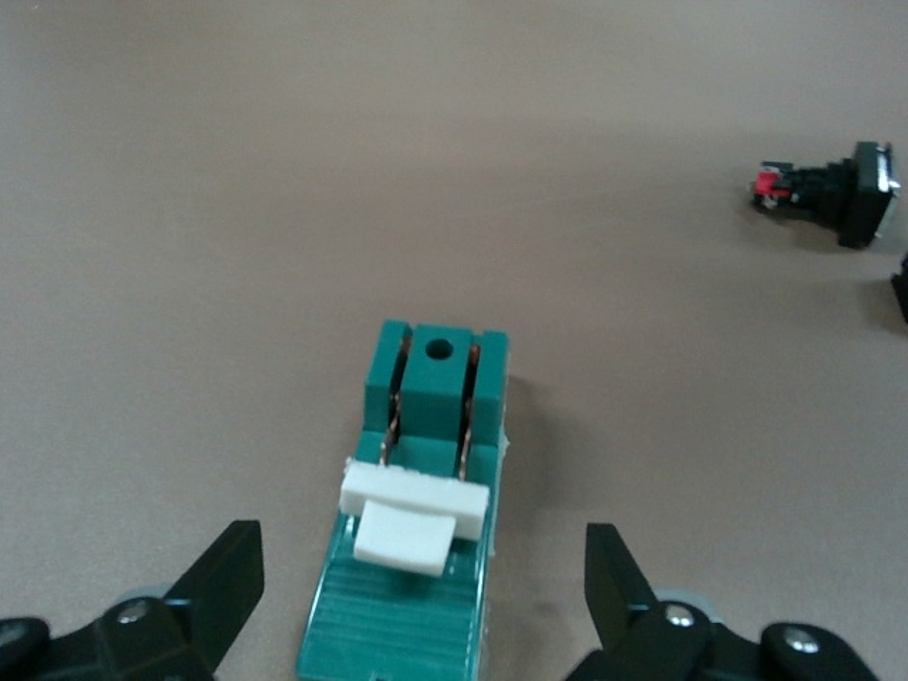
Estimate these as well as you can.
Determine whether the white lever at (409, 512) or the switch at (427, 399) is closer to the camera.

The white lever.

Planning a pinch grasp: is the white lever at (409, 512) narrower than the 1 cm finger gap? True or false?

False.

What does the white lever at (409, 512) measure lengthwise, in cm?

3.7 cm.

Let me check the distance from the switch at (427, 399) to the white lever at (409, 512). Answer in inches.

1.4 in.

